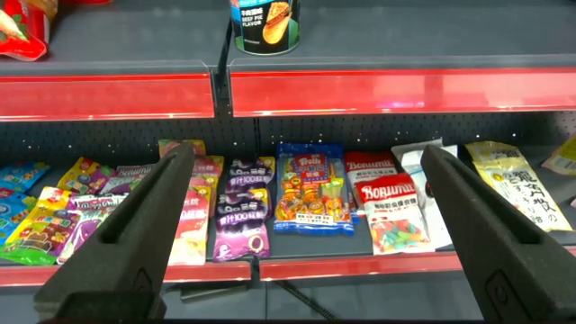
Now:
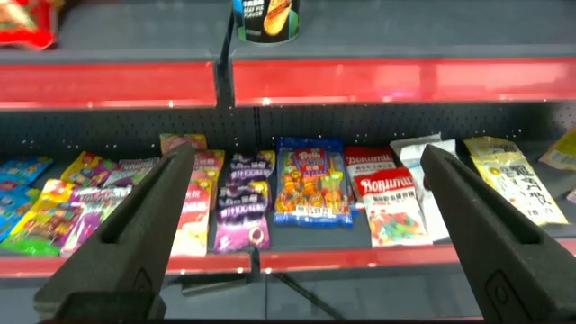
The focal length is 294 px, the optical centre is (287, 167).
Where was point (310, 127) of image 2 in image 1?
[310, 133]
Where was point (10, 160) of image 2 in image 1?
[6, 167]
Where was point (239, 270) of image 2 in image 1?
[239, 279]
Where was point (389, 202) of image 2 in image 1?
[390, 209]
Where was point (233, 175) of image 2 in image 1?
[232, 182]
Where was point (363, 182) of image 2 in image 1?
[364, 189]
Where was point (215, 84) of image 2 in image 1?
[212, 95]
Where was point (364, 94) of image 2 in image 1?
[364, 104]
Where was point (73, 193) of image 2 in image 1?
[70, 200]
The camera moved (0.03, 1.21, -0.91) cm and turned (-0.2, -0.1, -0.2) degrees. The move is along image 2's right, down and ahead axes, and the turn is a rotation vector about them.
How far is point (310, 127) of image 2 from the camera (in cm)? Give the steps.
In image 1: (310, 133)
Lens distortion: small
Without the rotation = (310, 133) rotated by (0.2, 0.1, 0.2) degrees = (311, 132)
Parallax in y = 132 - 127 = 5 px, too small to triangulate
Estimated depth ~ 71.3 cm
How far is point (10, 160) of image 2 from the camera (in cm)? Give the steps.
In image 1: (6, 167)
Lens distortion: small
Without the rotation = (6, 167) rotated by (0.2, 0.1, 0.2) degrees = (7, 165)
Parallax in y = 165 - 160 = 5 px, too small to triangulate
Estimated depth ~ 71.9 cm
